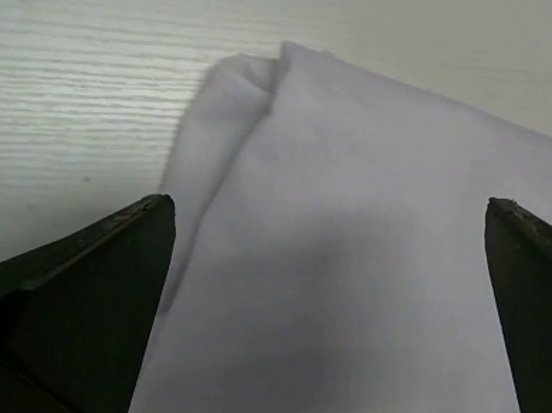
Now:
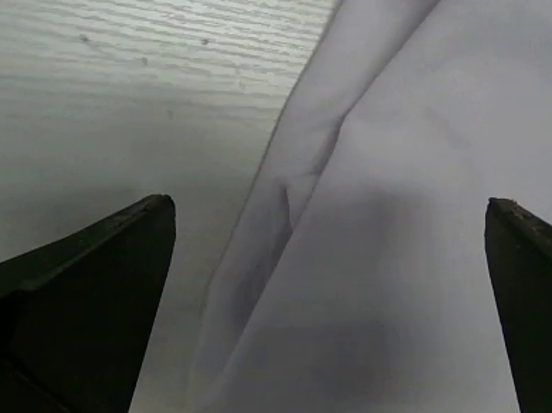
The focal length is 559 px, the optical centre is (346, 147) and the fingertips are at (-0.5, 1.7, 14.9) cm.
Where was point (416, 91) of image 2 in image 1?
[260, 189]
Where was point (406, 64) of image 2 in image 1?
[245, 168]
